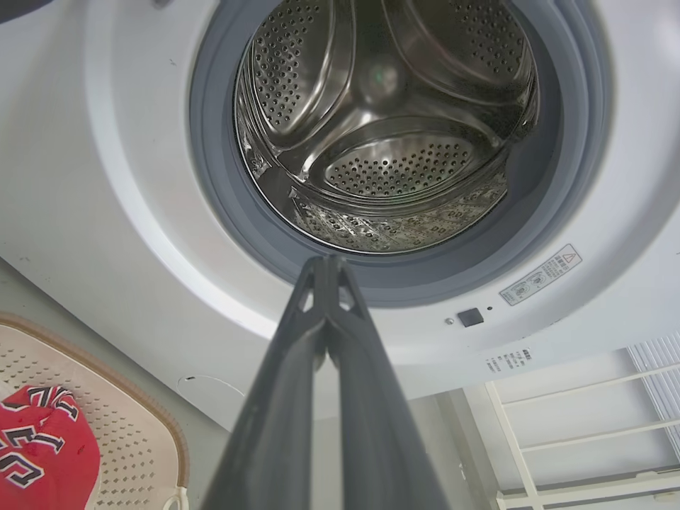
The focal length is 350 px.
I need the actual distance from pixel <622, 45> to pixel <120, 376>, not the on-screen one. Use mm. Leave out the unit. 538
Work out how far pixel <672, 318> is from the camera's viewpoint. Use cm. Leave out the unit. 34.3
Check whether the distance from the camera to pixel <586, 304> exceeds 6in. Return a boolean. True
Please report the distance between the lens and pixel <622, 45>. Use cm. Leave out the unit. 23.4
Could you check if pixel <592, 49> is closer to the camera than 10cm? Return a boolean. False
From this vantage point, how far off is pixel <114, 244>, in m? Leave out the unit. 0.375
